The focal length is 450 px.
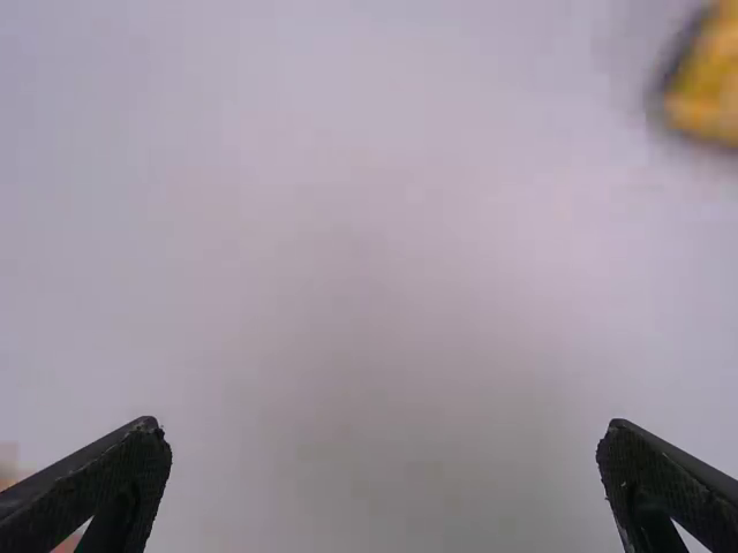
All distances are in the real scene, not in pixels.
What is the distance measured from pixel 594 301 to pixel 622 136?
0.205 feet

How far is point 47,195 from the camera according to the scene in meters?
0.24

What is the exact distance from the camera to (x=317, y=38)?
200 millimetres

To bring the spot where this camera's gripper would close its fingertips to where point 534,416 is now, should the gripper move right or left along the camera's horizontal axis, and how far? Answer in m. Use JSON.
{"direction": "right", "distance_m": 0.059}

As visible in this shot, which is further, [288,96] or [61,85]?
[61,85]

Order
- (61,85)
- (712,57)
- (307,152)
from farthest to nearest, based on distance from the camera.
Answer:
(61,85), (307,152), (712,57)

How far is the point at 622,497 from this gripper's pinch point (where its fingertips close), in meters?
0.05

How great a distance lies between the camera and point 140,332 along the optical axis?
0.723 feet

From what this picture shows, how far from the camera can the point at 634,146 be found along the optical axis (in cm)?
16.5

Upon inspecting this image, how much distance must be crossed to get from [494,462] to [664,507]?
0.349 feet

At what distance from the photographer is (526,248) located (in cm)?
17.4

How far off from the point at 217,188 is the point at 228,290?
1.92 inches

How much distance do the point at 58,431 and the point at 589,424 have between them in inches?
10.05

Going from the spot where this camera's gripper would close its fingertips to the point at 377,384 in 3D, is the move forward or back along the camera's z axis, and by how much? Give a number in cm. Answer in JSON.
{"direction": "forward", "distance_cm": 9.3}

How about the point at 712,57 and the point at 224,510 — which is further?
the point at 224,510

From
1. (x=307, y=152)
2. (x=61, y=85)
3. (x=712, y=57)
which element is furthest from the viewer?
(x=61, y=85)

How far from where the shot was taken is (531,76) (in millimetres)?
175

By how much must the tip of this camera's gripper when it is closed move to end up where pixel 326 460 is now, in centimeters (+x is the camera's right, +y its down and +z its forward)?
(-2.3, 4.3, 9.9)

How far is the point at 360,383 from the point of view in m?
0.19

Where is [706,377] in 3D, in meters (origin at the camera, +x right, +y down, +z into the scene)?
(0.116, 0.034, 0.157)

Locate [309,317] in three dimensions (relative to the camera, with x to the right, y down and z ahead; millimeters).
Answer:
(-30, 16, 197)

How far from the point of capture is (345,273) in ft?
0.63

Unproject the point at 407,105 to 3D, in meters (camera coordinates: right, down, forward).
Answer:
(0.012, -0.074, 0.188)

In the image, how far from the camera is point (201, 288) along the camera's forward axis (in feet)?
0.69

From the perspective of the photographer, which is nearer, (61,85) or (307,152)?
(307,152)

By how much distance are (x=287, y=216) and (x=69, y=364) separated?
143mm

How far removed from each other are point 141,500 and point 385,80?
0.567 ft
